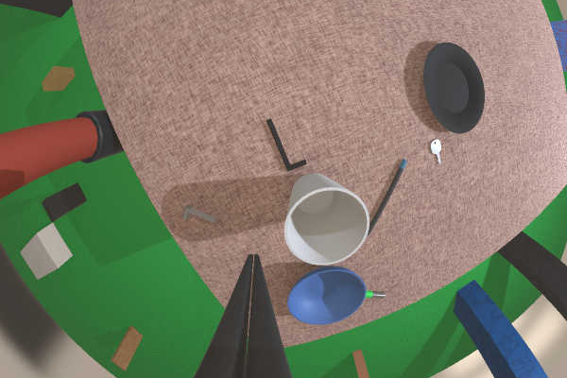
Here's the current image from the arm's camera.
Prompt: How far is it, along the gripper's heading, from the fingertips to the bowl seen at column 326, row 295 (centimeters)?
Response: 16.2 cm.

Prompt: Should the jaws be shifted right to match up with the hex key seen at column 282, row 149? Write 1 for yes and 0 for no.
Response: 1

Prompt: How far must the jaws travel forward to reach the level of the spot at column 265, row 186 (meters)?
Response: 0.178 m.

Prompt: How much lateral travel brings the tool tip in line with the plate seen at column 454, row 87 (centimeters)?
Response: 31.0 cm right.

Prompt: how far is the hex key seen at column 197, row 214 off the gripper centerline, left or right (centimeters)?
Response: 9.5 cm left.

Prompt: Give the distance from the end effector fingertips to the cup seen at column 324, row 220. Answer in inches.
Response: 7.0 in.

